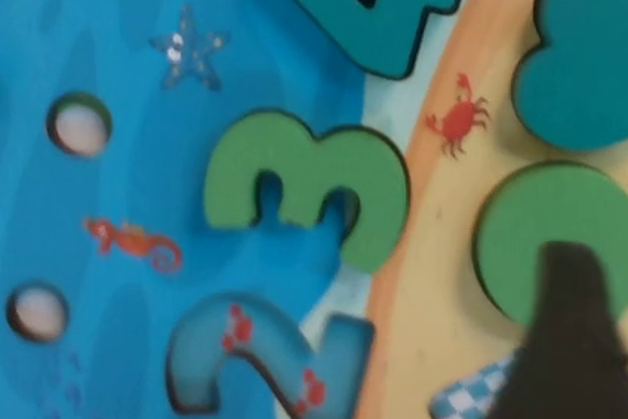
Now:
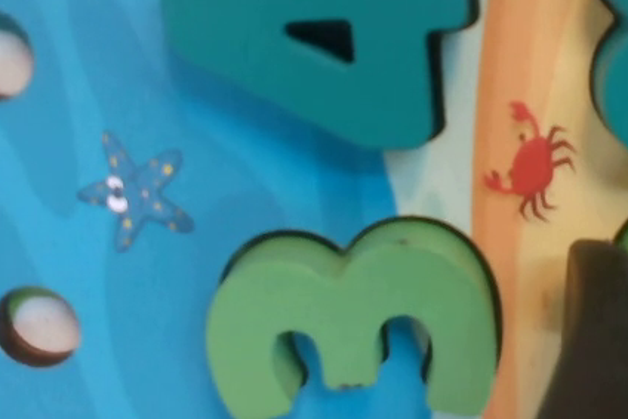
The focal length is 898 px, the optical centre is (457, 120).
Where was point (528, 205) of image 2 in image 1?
[448, 145]
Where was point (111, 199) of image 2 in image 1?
[171, 50]
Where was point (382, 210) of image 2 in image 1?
[352, 118]
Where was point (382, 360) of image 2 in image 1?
[318, 220]
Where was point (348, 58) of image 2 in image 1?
[369, 5]
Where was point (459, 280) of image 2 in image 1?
[392, 173]
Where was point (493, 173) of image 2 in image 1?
[433, 117]
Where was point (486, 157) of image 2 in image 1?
[431, 104]
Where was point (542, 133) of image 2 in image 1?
[472, 100]
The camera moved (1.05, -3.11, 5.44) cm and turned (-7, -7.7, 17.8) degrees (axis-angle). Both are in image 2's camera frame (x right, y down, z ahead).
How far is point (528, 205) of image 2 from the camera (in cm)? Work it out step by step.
Same point in image 1: (448, 145)
Lens distortion: small
With the camera's turn undone = (448, 145) rotated by (7, 7.7, -17.8) degrees = (559, 19)
Disparity in y = 19 - 205 = -186 px
Pixels from centre = 19 - 120 = -101 px
Depth = (focal length * move down - pixels from centre * move ahead) / disparity = (898 * (-3.11) - (-101) * 5.44) / (-186) = (-2792.78 - (-549.44)) / (-186) = -2243.34 / (-186) = 12.1 cm
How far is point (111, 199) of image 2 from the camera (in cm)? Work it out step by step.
Same point in image 1: (171, 50)
Lens distortion: small
With the camera's turn undone = (171, 50) rotated by (7, 7.7, -17.8) degrees = (271, 15)
Disparity in y = 15 - 199 = -184 px
Pixels from centre = 15 - 120 = -105 px
Depth = (focal length * move down - pixels from centre * move ahead) / disparity = (898 * (-3.11) - (-105) * 5.44) / (-184) = (-2792.78 - (-571.2)) / (-184) = -2221.58 / (-184) = 12.1 cm
